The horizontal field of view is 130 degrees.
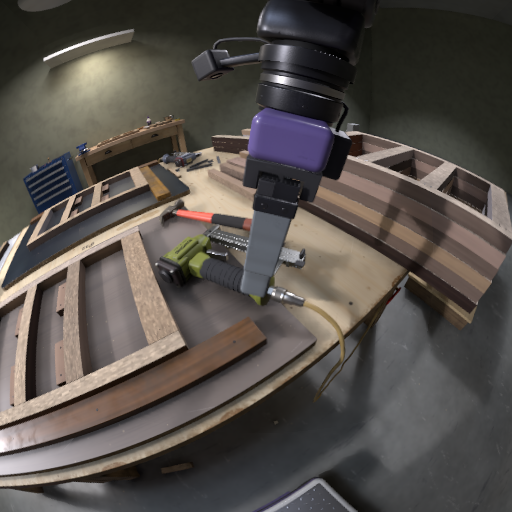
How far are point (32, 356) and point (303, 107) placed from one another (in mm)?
571

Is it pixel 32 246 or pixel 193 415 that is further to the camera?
pixel 32 246

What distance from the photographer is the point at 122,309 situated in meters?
0.36

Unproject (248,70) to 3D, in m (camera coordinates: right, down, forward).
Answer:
(-0.131, -3.244, 3.015)

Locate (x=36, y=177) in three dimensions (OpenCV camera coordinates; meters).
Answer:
(-2.791, -0.998, 1.770)

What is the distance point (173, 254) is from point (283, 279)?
0.21m

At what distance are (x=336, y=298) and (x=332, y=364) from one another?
0.82 meters

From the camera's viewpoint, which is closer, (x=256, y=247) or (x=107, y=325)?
(x=256, y=247)

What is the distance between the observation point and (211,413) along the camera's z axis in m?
0.25

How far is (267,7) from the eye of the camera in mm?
80

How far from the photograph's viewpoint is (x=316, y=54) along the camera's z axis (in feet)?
0.29

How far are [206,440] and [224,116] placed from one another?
13.564ft

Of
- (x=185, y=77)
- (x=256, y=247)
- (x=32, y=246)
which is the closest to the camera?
(x=256, y=247)

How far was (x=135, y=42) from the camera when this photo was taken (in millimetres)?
1830

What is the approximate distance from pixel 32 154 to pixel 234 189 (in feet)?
11.47

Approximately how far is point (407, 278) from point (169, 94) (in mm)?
3761

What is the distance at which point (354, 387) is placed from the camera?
2.923 ft

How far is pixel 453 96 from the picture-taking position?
2.94 meters

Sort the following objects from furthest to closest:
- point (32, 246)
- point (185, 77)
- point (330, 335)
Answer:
point (185, 77), point (32, 246), point (330, 335)

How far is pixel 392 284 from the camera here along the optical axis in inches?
15.24

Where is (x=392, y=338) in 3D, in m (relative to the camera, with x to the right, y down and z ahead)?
(0.770, 0.465, 1.054)

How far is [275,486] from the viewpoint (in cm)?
57.7

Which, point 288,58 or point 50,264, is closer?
point 288,58
